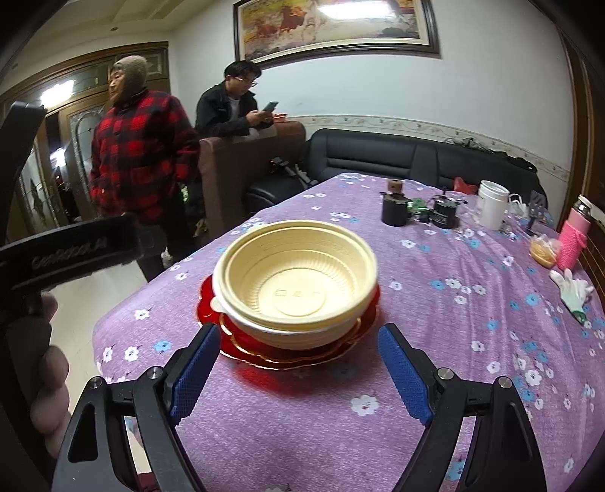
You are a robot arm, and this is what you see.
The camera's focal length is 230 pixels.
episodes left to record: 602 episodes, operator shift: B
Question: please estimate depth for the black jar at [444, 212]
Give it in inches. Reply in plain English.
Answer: Roughly 16.8 in.

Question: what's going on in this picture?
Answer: A gripper with blue pads is facing a stack of cream bowls on red plates on a purple floral tablecloth, with two people and a black sofa behind.

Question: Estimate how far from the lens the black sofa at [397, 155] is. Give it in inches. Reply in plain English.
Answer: It's about 51.9 in away.

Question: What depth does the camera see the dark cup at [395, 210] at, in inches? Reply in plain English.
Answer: The camera is 17.3 in from the dark cup at [395, 210].

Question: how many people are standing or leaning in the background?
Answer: two people

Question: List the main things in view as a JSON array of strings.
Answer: ["stack of cream bowls", "red plates with scalloped rims", "purple floral tablecloth", "black jars", "white container", "pink bottle", "black sofa", "brown chair", "framed picture", "two people", "gripper jaws with blue pads"]

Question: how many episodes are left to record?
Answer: 602 episodes

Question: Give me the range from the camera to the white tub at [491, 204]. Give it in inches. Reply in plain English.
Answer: 15.5 in or so.

